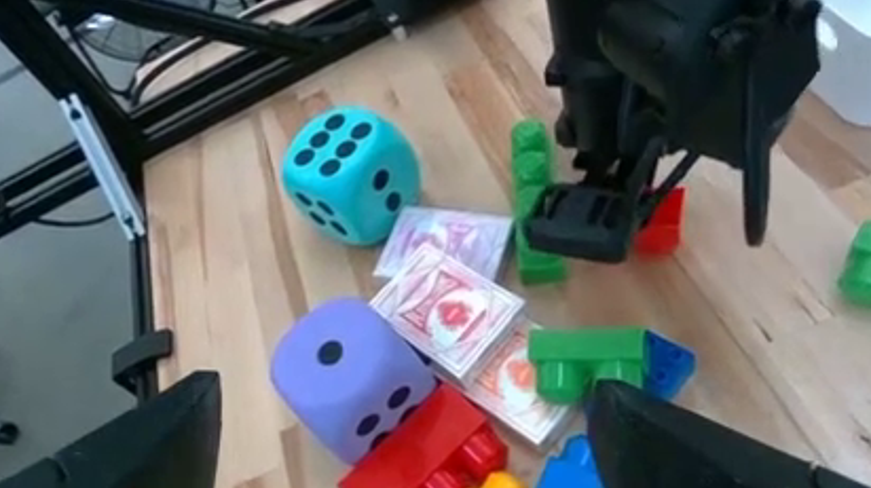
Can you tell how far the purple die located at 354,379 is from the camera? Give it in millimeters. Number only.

406

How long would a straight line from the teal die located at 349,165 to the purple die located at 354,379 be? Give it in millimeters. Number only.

173

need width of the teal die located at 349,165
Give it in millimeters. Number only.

97

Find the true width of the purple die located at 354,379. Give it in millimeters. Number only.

90

